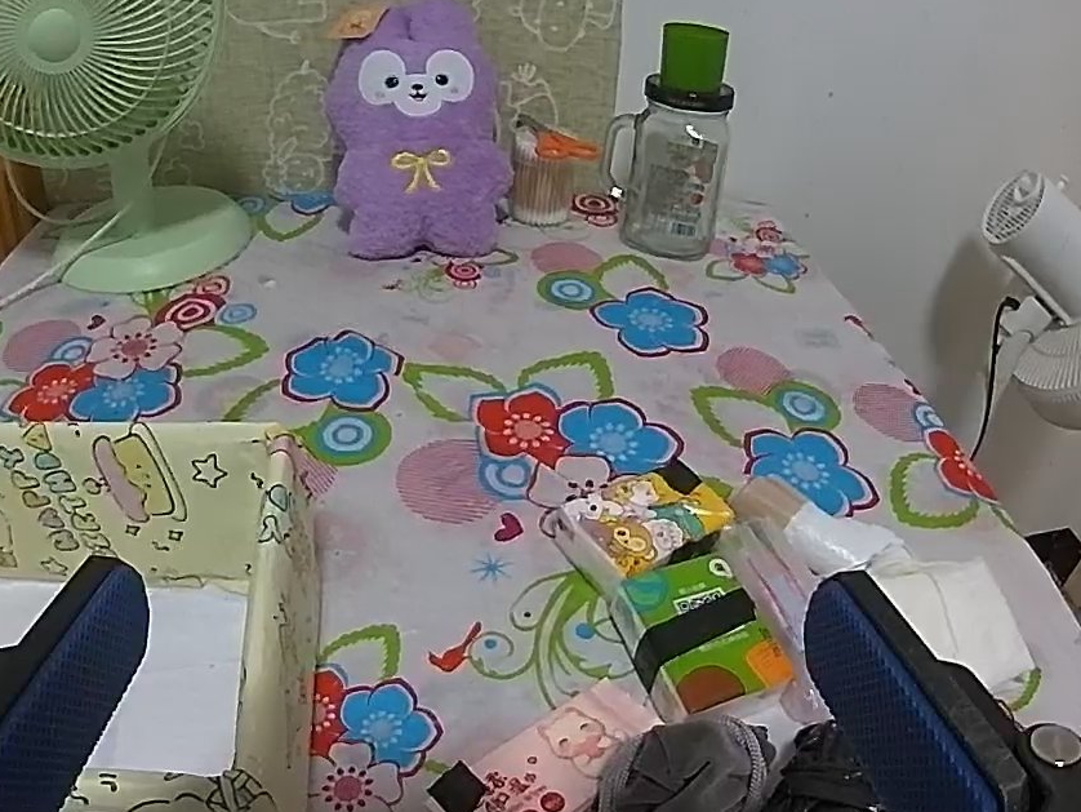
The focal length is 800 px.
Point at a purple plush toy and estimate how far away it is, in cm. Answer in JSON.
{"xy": [418, 133], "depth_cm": 58.9}
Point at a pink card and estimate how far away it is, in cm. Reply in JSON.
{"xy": [547, 766], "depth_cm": 26.1}
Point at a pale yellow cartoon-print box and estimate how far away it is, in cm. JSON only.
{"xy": [102, 507], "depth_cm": 29.5}
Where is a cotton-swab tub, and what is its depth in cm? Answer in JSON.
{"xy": [547, 178], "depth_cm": 65.8}
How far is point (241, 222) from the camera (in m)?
0.64
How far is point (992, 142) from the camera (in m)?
0.74
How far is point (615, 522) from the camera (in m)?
0.35
